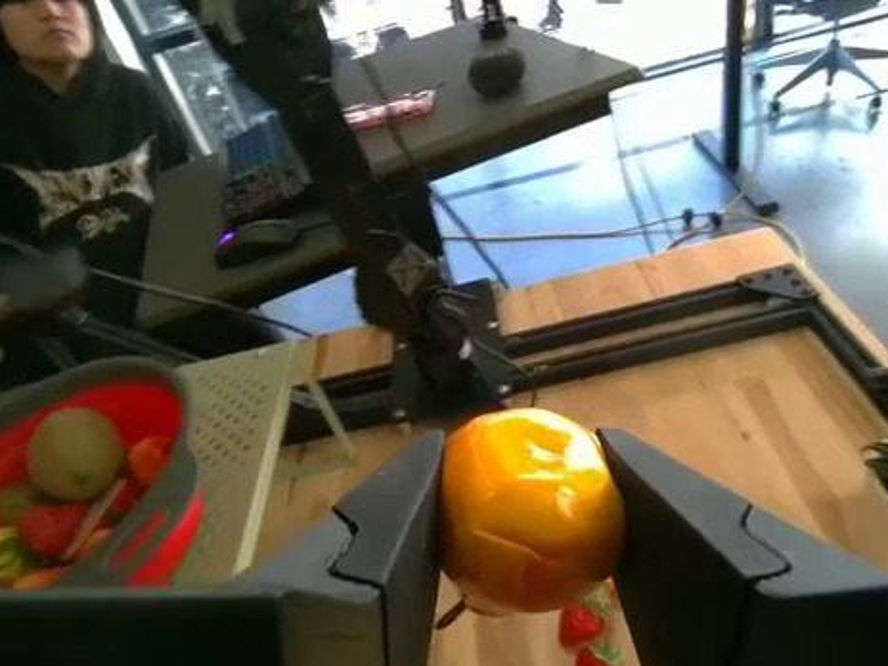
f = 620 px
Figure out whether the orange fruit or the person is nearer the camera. the orange fruit
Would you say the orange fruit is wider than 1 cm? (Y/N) Y
